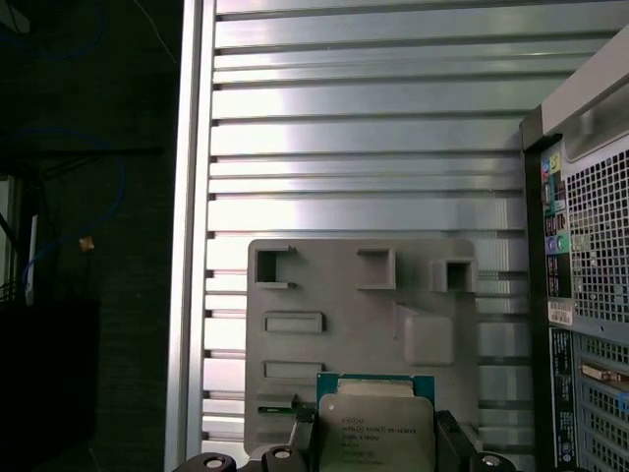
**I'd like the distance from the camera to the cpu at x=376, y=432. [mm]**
roughly 147 millimetres

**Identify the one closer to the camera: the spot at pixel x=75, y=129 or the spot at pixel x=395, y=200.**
the spot at pixel x=395, y=200

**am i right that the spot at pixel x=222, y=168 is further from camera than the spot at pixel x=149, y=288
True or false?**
false

